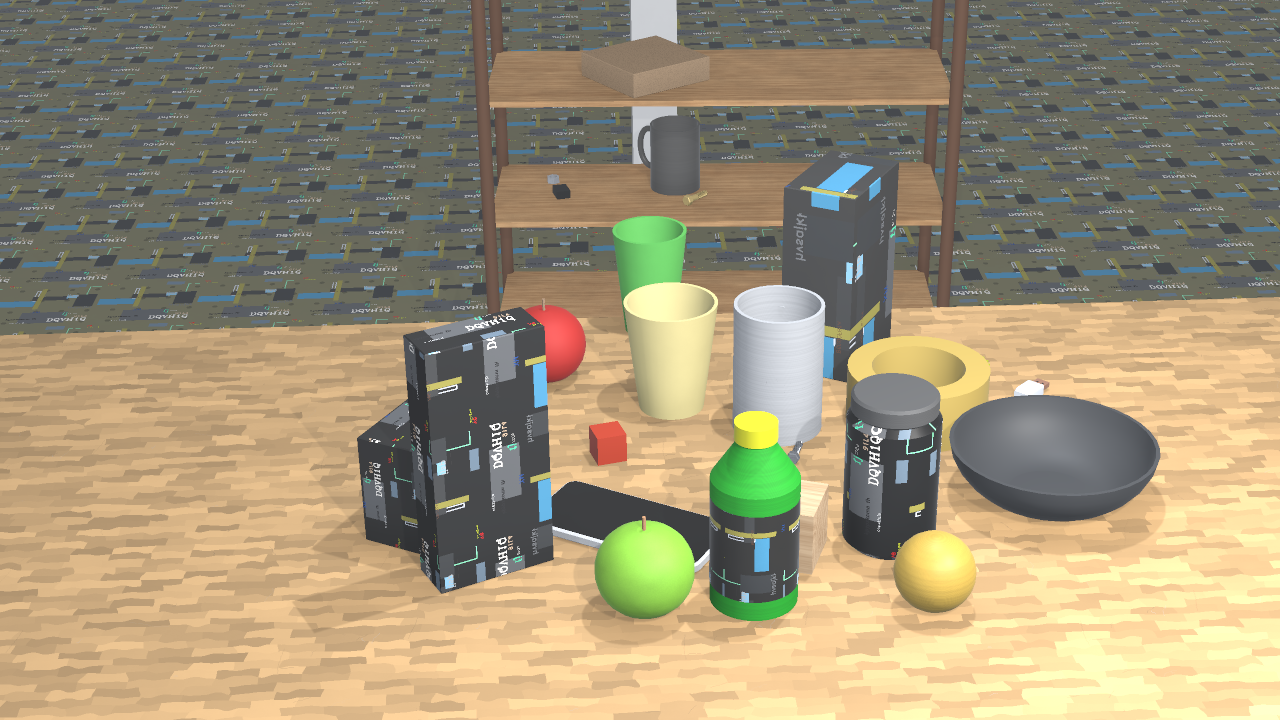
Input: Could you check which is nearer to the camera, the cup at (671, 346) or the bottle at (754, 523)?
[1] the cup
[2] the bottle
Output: [2] the bottle
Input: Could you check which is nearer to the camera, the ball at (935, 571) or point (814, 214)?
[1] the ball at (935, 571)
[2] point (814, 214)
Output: [1] the ball at (935, 571)
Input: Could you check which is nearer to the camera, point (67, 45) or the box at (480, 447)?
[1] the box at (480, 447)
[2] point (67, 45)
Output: [1] the box at (480, 447)
